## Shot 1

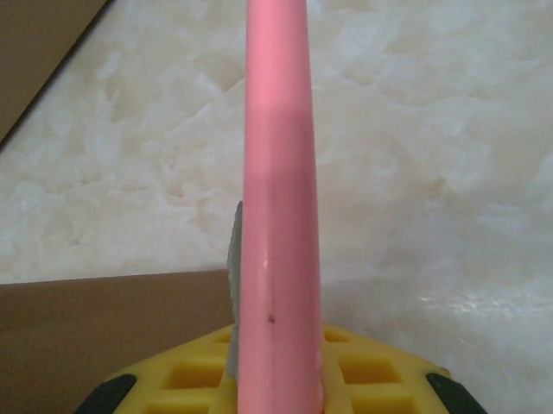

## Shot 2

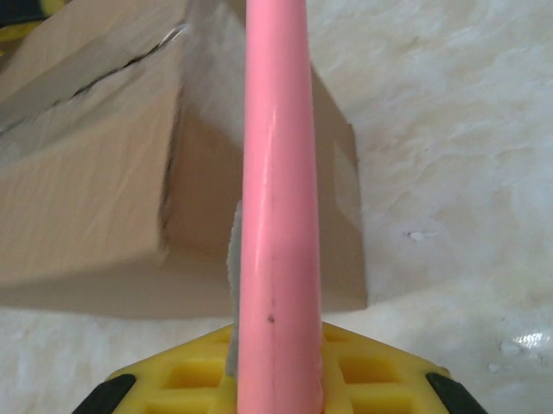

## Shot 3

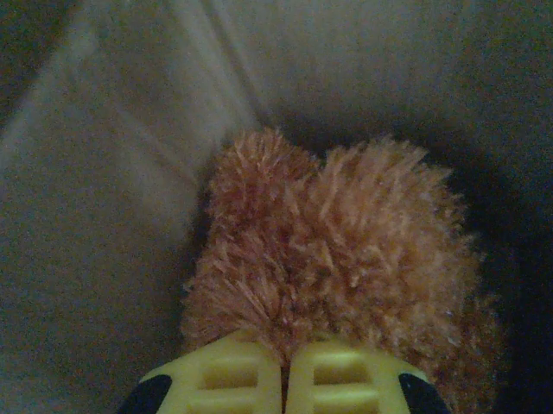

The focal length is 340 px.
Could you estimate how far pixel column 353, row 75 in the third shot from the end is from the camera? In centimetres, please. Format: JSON {"value_cm": 20.1}
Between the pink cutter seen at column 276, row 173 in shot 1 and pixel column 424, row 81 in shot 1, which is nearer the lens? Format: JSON {"value": "pink cutter seen at column 276, row 173 in shot 1"}
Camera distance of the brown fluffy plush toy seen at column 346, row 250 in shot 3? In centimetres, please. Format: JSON {"value_cm": 8.3}
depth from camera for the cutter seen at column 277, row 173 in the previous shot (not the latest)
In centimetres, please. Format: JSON {"value_cm": 5.6}
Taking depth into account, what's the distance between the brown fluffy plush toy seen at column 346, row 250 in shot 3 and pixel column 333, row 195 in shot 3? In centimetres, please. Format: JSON {"value_cm": 1.5}
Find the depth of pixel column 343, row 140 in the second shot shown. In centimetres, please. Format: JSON {"value_cm": 22.1}
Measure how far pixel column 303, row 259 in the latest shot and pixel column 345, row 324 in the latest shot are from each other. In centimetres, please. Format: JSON {"value_cm": 1.8}
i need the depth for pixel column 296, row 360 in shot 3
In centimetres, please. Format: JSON {"value_cm": 6.9}
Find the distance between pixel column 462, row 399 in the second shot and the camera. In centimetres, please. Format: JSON {"value_cm": 5.7}
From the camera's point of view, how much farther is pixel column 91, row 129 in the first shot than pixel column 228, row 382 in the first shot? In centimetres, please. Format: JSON {"value_cm": 19.0}
